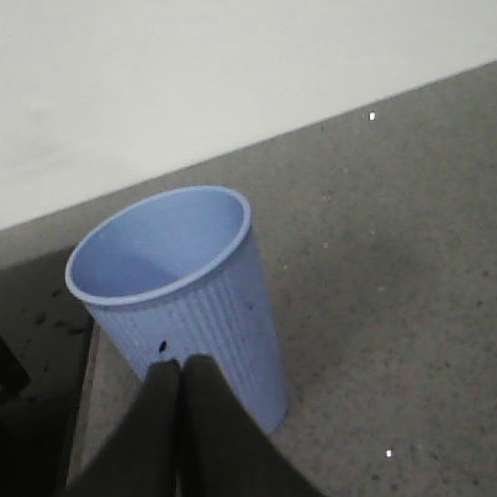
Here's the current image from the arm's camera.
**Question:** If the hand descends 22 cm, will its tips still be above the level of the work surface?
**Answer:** No.

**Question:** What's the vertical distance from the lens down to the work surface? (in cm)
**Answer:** 22.3

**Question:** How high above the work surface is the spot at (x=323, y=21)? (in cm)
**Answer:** 7.8

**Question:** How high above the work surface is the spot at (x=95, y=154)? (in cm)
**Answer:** 3.7

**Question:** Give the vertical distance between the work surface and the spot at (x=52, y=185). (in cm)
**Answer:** 2.3

